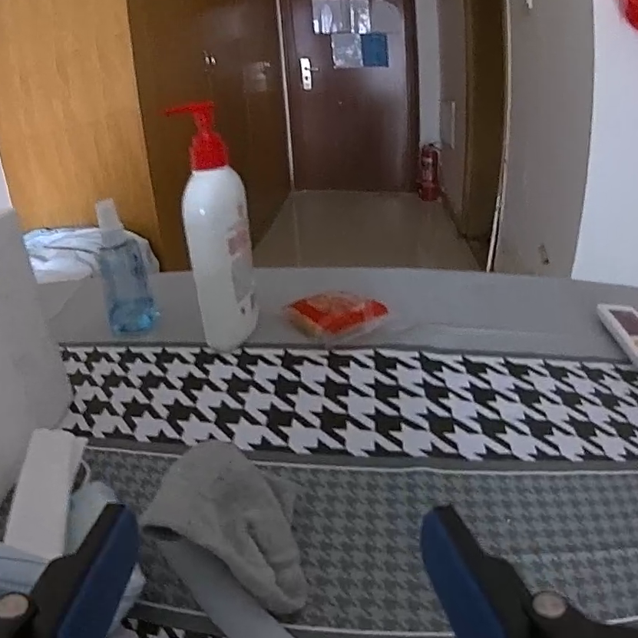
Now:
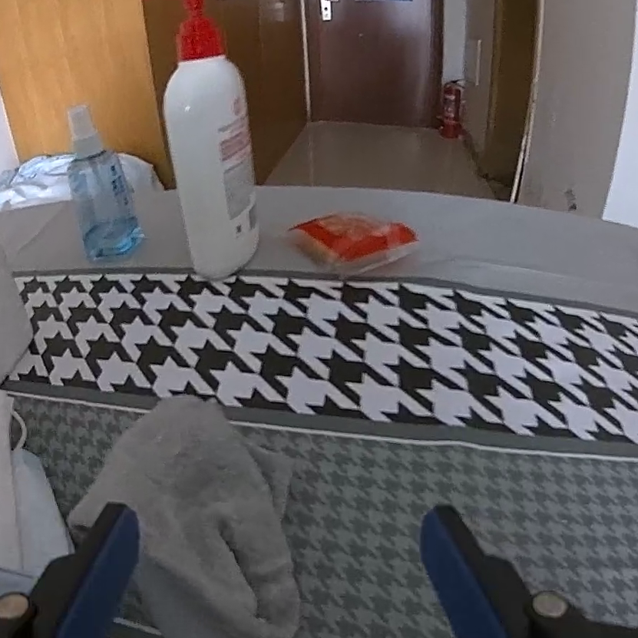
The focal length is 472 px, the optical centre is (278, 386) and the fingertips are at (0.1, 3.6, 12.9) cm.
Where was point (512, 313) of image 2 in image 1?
[468, 367]
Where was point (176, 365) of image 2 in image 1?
[199, 420]
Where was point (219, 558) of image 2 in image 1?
[249, 550]
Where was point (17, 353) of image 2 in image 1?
[61, 412]
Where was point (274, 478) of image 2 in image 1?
[283, 498]
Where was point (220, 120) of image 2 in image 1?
[228, 221]
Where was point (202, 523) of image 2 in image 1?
[235, 525]
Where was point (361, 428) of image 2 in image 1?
[347, 462]
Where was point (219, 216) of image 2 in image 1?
[228, 300]
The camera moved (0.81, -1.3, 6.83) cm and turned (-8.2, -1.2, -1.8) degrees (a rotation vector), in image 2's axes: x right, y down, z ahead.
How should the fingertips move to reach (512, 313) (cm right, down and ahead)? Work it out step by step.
Match in image 1: (468, 367)
Lens distortion: too large to triangulate
Estimated depth ≈ 26.9 cm
Right of the camera ≈ 14.7 cm
Down from the camera ≈ -4.6 cm
From the fingertips = (right, down, depth) - fingertips = (14.7, -4.6, 26.9) - (0.1, 3.6, 12.9) = (14.6, -8.2, 14.0) cm
If I closed now, would that point be between the fingertips? no
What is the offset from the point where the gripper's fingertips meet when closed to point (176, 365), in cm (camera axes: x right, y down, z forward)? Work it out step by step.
Match in image 1: (199, 420)
Lens distortion: small
With the camera's turn undone = (199, 420) rotated by (8.2, 1.2, 1.8) degrees = (209, 350)
Parallax in x = 209 - 176 = 33 px
Pixels from centre = 209 - 278 = -69 px
Depth = (focal length · move right - pixels from centre · move ahead) / parallax = (472 · 0.81 - (-69) · 6.83) / 33 = (382.32 - (-471.27)) / 33 = 853.59 / 33 = 25.9 cm
Right of the camera = (x - centre x) · depth / focal length = (176 - 278) · 25.9 / 472 = -5.6 cm
Down from the camera = (y - centre y) · depth / focal length = (365 - 386) · 25.9 / 472 = -1.2 cm
From the fingertips = (right, down, depth) - fingertips = (-5.6, -1.2, 25.9) - (0.1, 3.6, 12.9) = (-5.7, -4.8, 13.0) cm
If I closed now, would that point be between the fingertips? no
